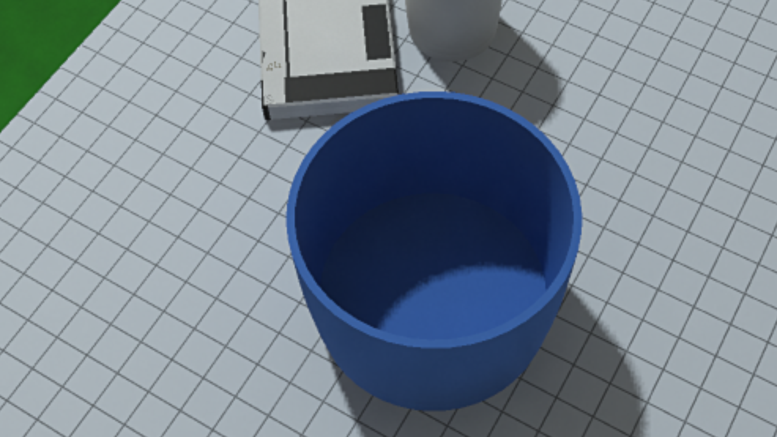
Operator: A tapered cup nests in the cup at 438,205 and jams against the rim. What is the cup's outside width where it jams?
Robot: 0.073 meters
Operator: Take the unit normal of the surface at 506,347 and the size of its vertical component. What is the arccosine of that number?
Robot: 89°
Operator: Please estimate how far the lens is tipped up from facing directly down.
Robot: 30°
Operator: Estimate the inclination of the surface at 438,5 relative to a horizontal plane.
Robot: 89°
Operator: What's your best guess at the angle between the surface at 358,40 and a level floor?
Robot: 0°
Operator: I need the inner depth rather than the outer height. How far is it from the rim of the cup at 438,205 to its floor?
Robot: 0.048 meters
